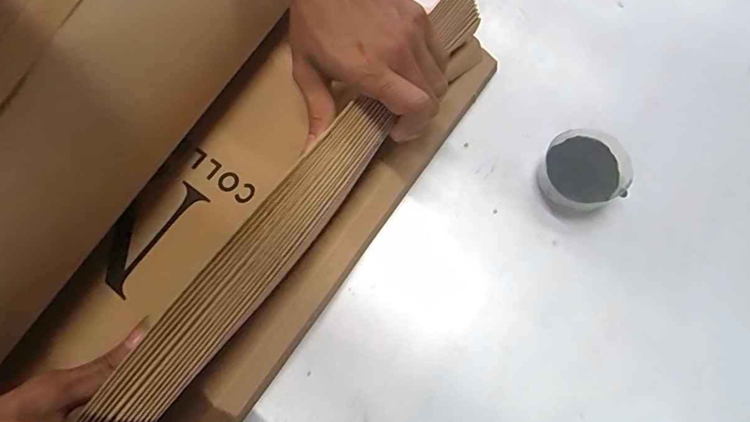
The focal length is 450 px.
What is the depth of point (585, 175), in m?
0.34
